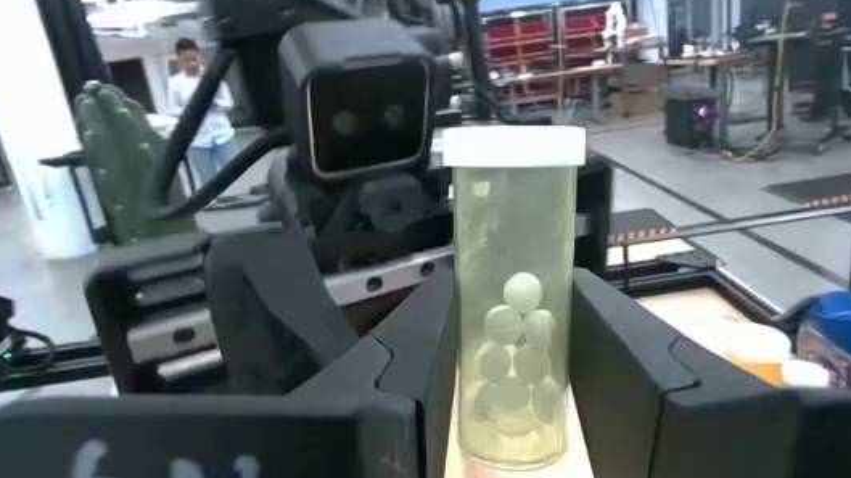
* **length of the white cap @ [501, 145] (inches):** 1.1
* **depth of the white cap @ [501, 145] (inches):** 3.8
